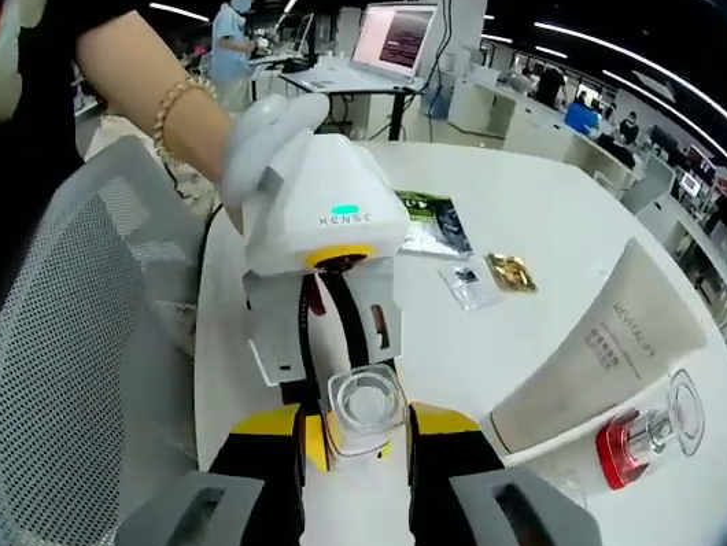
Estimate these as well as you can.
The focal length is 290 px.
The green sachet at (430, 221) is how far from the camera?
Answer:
39.9 cm
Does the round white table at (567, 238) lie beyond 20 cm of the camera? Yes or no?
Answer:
yes
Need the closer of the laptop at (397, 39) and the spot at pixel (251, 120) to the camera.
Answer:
the spot at pixel (251, 120)
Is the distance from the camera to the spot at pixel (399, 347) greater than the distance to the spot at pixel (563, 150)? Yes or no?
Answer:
no
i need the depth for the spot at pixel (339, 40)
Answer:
397.4 cm
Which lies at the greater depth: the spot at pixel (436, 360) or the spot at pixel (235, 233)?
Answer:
the spot at pixel (235, 233)
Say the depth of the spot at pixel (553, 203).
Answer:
53.6 cm
